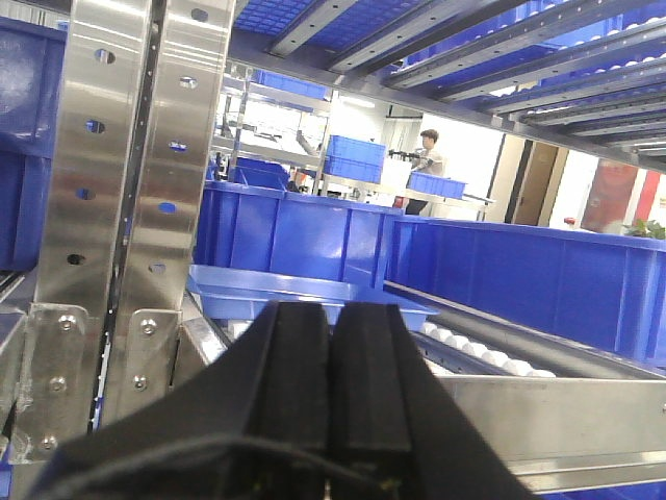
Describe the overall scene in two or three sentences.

The camera looks past a pair of dark gripper fingers toward metal racks holding blue plastic containers. Rows of pale rollers line the shelves, and shiny metal posts with holes stand at the left. In the bright background, a dark-haired person stands beyond the racks.

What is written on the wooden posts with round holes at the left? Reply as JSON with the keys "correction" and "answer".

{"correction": "The posts with holes at the left are shiny metal, not wooden.", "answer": "No writing is visible on them."}

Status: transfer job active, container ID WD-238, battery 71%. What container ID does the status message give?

WD-238

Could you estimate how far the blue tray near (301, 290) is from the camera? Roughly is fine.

In camera coordinates, the blue tray near (301, 290) has a depth of 32 inches.

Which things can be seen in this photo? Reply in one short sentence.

Blue bins and trays, metal shelving with rollers, perforated metal posts, dark gripper fingers, a person and a bit of green plant are in view.

